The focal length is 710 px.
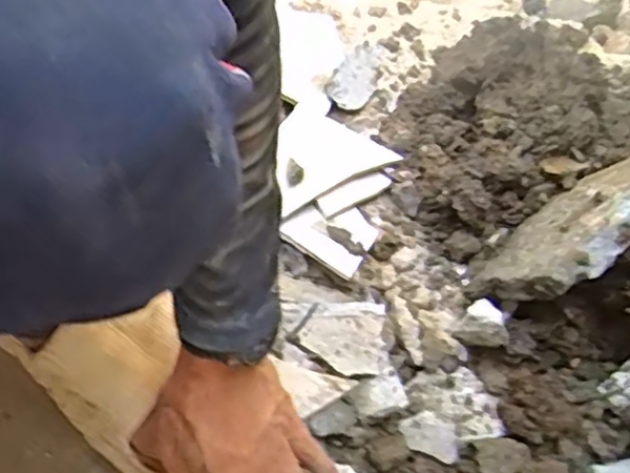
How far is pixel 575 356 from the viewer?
64.9cm

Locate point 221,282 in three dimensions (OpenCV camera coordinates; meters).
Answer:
(-0.054, 0.026, 0.407)

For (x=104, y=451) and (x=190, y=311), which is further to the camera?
(x=104, y=451)

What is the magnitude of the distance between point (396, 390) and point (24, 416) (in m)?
0.30

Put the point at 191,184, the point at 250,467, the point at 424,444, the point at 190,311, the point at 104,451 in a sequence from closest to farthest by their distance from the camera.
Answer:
the point at 191,184 → the point at 190,311 → the point at 250,467 → the point at 104,451 → the point at 424,444

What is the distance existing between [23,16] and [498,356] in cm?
55.0

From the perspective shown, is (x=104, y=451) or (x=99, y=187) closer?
(x=99, y=187)

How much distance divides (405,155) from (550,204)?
0.15 metres

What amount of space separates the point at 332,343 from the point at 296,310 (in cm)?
4.1

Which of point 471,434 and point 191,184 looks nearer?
point 191,184

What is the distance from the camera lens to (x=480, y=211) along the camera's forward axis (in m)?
0.65

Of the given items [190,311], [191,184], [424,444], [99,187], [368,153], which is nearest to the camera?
[99,187]

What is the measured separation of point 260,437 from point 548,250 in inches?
11.51

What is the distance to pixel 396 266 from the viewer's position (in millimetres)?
662

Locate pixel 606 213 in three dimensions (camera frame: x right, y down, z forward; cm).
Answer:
(23.4, -1.9, 59.1)

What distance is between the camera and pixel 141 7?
0.551ft

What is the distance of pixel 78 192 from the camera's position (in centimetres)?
16.2

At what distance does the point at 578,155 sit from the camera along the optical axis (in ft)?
2.33

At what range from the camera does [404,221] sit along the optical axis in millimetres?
696

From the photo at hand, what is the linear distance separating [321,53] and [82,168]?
0.64 meters

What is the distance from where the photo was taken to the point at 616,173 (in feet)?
2.09

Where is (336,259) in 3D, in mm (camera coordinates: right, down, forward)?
(18, 19, 626)

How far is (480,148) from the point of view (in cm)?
69.2
